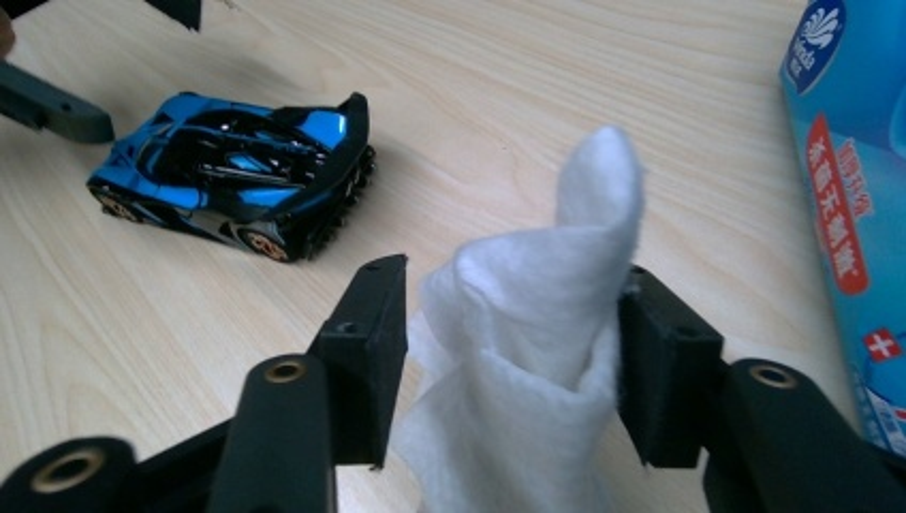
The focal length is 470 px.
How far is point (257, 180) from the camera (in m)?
0.181
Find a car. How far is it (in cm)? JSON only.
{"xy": [229, 174], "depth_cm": 18.6}
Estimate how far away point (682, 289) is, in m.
0.151
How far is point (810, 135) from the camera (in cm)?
14.6
